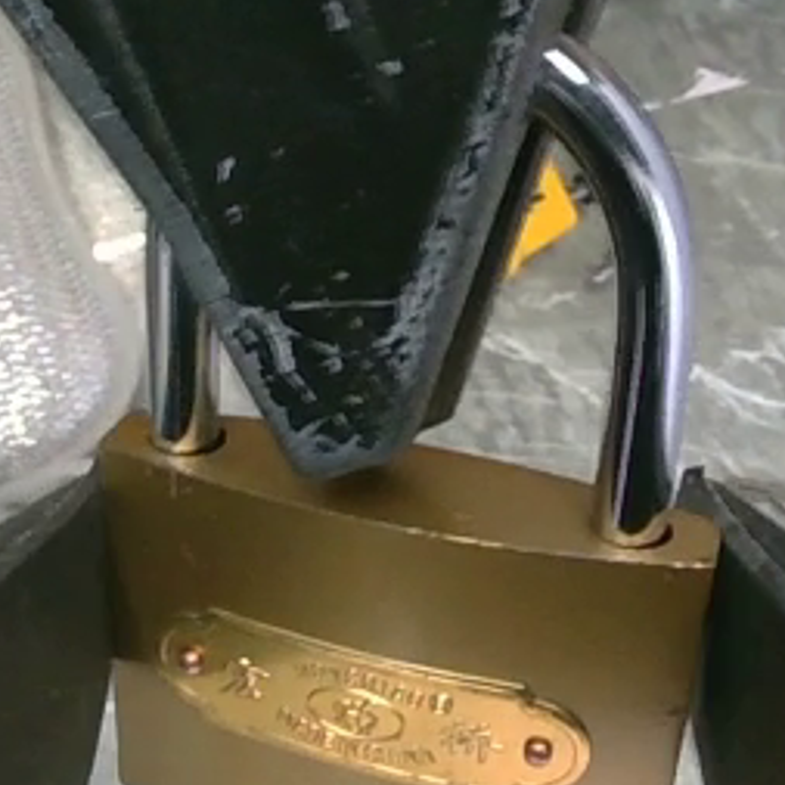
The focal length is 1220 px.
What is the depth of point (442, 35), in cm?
9.7
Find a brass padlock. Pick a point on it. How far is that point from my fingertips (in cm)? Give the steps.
Where the fingertips would meet: pixel (394, 511), depth: about 14.9 cm
Brass padlock: pixel (411, 674), depth: about 12.8 cm
Forward = object depth - fingertip depth = 12.8 - 14.9 = -2.1 cm
Right of the fingertips: about 0.2 cm
Down from the fingertips: about 1.5 cm
Straight-line distance = sqrt(forward^2 + right^2 + down^2) = sqrt((-2.1)^2 + 0.2^2 + 1.5^2) = 2.6 cm
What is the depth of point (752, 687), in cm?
11.4
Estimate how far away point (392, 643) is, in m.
0.127
